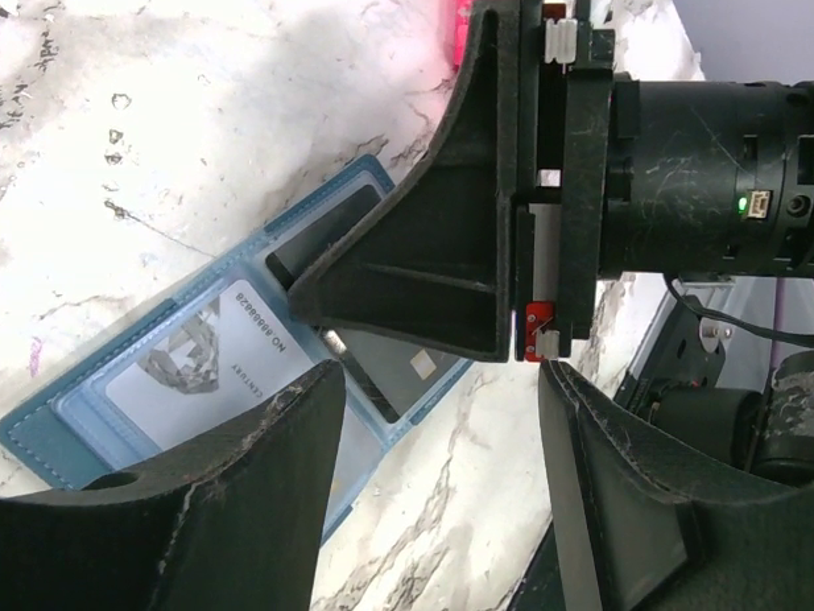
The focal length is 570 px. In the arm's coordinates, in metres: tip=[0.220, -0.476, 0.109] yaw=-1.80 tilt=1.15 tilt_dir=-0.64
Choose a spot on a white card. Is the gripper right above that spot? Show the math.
White card: pixel (230, 356)
Where the gripper would land: (292, 372)
Gap right in the picture ≈ -0.024 m
Gap up in the picture ≈ 0.006 m
Picture right, in the arm's axes = (cos(yaw), sin(yaw)) = (cos(-1.80), sin(-1.80)) = (-0.227, -0.974)
Picture up, in the arm's axes = (-sin(yaw), cos(yaw)) = (0.974, -0.227)
Move = gap right · picture right + gap up · picture up = -0.024 · (-0.227, -0.974) + 0.006 · (0.974, -0.227) = (0.011, 0.022) m
New position = tip + move = (0.220, -0.476) + (0.011, 0.022) = (0.231, -0.454) m
Length of the move = √(0.011² + 0.022²) = 0.025 m
Lined up (within 0.02 m)? 0.025 ≥ 0.02, so no
